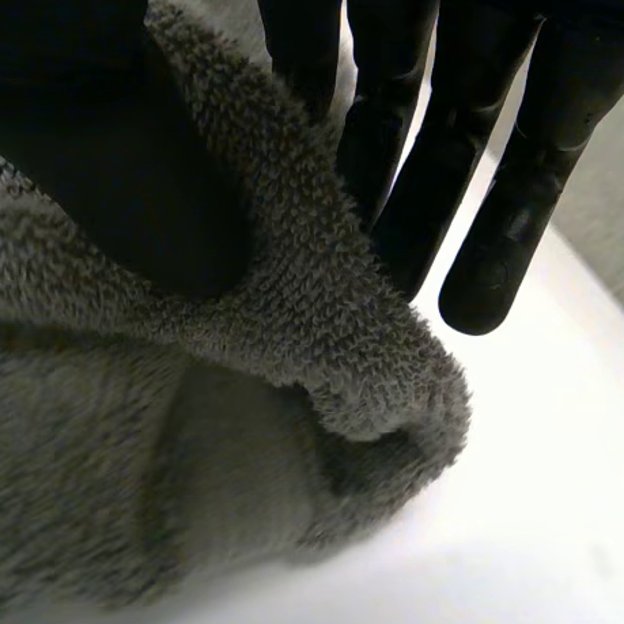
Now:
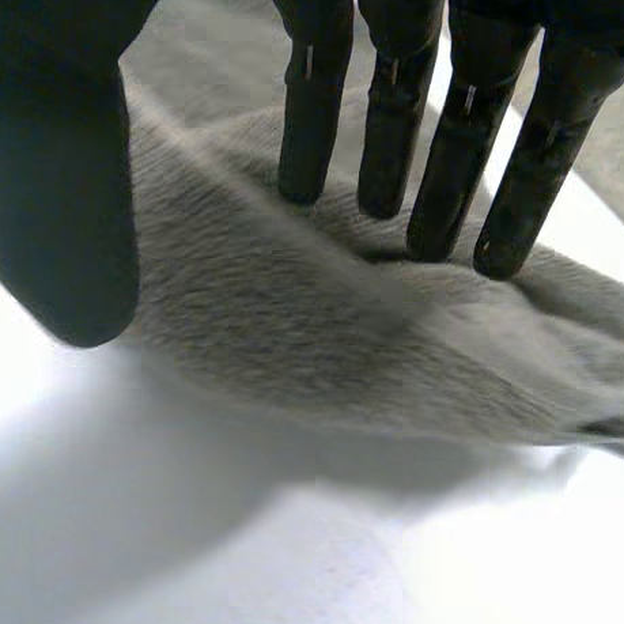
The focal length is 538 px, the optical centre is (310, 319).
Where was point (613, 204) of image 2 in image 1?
out of view
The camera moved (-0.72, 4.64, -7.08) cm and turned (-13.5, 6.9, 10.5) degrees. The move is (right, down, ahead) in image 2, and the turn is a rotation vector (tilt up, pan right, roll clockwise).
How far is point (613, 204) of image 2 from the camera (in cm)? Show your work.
Same point in image 1: out of view, so can't triangulate
Depth ≈ 59.3 cm
